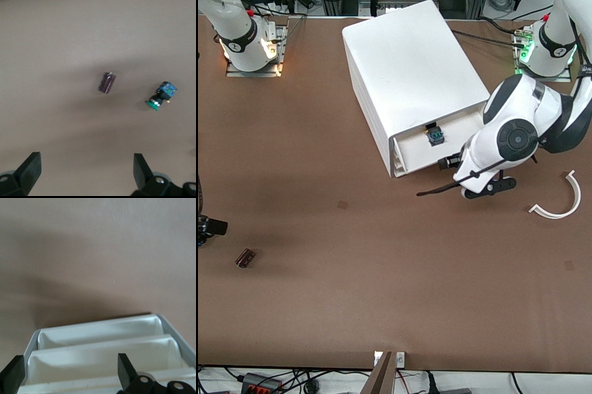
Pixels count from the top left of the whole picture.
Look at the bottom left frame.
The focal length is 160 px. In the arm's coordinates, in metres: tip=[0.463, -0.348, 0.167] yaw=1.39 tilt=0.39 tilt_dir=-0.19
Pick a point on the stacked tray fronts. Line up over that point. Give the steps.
Stacked tray fronts: at (101, 355)
Where the gripper would land: (76, 289)
Gap right in the image ≈ 0.043 m
Gap up in the image ≈ -0.091 m
Image right, in the arm's axes = (cos(yaw), sin(yaw)) = (cos(1.39), sin(1.39)) = (0.180, 0.984)
Image up, in the arm's axes = (-sin(yaw), cos(yaw)) = (-0.984, 0.180)
Move = gap right × image right + gap up × image up = 0.043 × (0.180, 0.984) + (-0.091) × (-0.984, 0.180) = (0.097, 0.026) m
Goal = tip + move = (0.463, -0.348) + (0.097, 0.026) = (0.560, -0.322) m
Length of the move = √(0.097² + 0.026²) = 0.100 m
Already lined up (within 0.02 m)? 0.100 ≥ 0.02, so no
